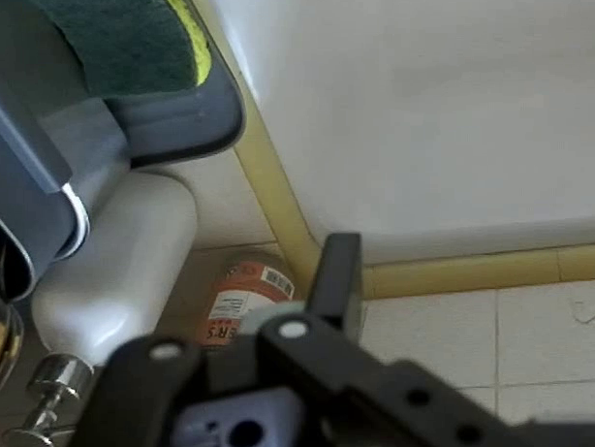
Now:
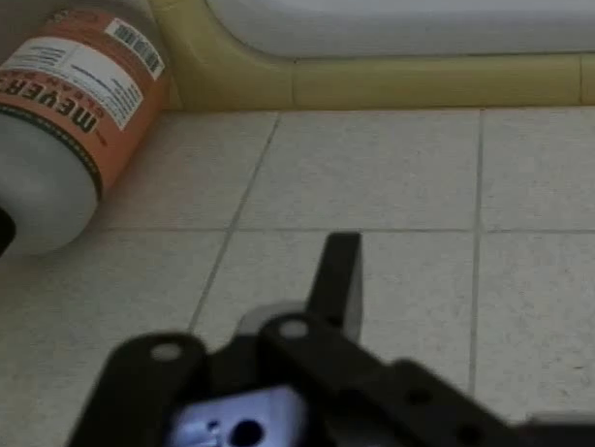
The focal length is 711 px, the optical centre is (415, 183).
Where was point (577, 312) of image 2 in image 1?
hidden
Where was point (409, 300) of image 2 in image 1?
hidden
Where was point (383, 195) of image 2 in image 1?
[437, 362]
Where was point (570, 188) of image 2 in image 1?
[552, 349]
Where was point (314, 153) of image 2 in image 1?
[392, 333]
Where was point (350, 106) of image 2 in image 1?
[411, 292]
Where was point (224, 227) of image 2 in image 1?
hidden
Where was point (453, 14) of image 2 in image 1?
[470, 230]
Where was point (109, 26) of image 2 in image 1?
[262, 274]
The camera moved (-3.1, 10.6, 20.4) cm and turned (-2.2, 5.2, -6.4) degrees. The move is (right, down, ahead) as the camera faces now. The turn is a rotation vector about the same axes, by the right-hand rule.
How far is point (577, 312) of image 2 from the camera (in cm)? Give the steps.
Same point in image 1: hidden, so can't triangulate
Estimated depth ~ 26.6 cm
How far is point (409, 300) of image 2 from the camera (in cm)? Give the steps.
Same point in image 1: hidden, so can't triangulate
Estimated depth ~ 27.7 cm
